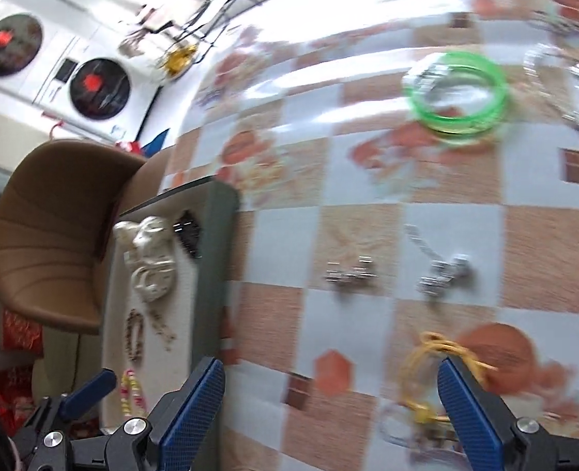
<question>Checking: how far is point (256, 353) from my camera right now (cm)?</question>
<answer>23.9 cm</answer>
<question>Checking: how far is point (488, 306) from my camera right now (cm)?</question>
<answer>15.3 cm</answer>
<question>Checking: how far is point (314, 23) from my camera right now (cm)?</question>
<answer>32.9 cm</answer>
